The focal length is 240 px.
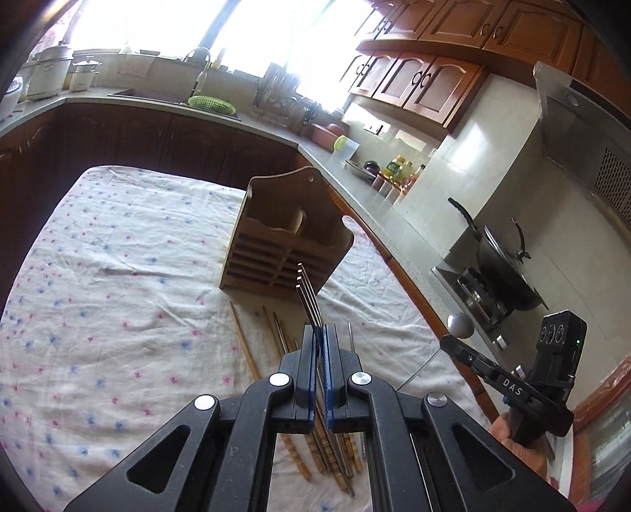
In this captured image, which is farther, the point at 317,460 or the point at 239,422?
the point at 317,460

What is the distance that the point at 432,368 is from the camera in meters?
0.395

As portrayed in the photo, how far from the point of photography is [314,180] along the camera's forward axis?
0.335m

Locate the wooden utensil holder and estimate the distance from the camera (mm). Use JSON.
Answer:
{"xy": [284, 244], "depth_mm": 307}

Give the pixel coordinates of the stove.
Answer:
(481, 302)

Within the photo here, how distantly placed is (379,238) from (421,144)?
94.2 centimetres

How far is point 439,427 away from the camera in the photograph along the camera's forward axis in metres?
0.052

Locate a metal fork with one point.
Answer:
(308, 297)

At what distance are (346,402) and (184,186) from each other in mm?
523

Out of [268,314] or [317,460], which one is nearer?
[317,460]

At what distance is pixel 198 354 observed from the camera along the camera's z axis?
22.5 cm

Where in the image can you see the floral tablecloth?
[99,299]

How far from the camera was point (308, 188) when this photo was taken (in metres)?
0.336

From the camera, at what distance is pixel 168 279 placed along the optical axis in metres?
0.273

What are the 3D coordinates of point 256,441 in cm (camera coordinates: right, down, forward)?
(-1.5, 4.4, 4.8)

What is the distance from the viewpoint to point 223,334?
0.260m

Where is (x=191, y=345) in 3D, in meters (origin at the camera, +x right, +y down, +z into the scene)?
(-0.134, 0.089, 0.228)

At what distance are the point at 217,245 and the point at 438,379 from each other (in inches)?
17.77

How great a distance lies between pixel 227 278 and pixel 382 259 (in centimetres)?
46.2

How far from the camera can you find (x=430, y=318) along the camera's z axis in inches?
22.11

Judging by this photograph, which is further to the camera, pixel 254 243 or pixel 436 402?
pixel 254 243
